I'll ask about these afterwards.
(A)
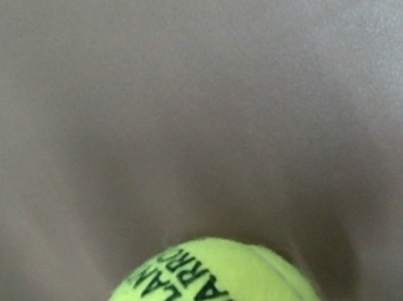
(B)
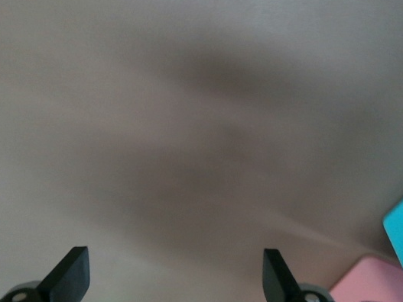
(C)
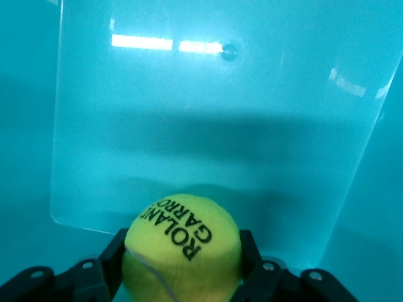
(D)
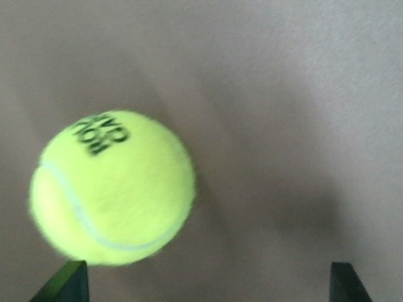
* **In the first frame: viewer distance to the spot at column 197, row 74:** 16.1 centimeters
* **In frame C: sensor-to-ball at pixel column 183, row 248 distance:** 11.8 centimeters
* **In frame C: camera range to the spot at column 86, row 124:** 16.6 centimeters
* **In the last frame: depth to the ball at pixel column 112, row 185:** 15.2 centimeters
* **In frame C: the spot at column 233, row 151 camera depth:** 16.9 centimeters
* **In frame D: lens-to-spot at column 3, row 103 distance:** 22.6 centimeters
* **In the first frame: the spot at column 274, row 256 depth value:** 14.1 centimeters
